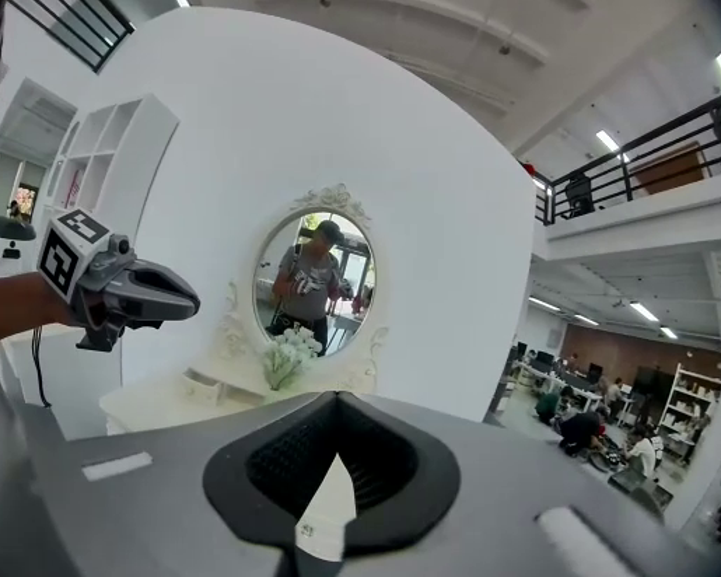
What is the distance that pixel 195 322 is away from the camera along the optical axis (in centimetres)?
74.1

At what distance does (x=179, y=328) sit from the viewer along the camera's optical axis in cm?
74.1

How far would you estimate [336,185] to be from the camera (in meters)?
0.73

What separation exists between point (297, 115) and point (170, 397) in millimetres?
1207

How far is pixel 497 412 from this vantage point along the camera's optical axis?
3.47 m

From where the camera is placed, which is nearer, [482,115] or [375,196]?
[375,196]

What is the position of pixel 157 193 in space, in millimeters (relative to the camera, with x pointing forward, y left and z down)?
(727, 1002, -475)

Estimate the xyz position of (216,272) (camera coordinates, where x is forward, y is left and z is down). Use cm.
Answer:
(74.2, 58.1, -6.4)

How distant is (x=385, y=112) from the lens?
77.5 centimetres

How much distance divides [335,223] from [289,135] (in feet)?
1.48

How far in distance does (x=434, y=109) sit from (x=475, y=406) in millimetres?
1407

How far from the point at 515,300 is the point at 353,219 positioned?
32.27 inches

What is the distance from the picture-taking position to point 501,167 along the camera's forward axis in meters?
0.86

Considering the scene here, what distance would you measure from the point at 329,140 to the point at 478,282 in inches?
33.26

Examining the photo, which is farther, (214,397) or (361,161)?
(361,161)

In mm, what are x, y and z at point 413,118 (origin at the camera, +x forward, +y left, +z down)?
(793, -255, -761)

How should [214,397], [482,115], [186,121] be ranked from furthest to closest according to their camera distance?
[482,115]
[186,121]
[214,397]

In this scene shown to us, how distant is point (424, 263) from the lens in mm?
796

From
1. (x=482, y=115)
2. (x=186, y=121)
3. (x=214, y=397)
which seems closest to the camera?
(x=214, y=397)

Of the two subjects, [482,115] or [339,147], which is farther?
[482,115]

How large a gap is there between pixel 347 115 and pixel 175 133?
929 millimetres

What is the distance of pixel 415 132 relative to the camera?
31.18 inches

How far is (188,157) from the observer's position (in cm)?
72.9
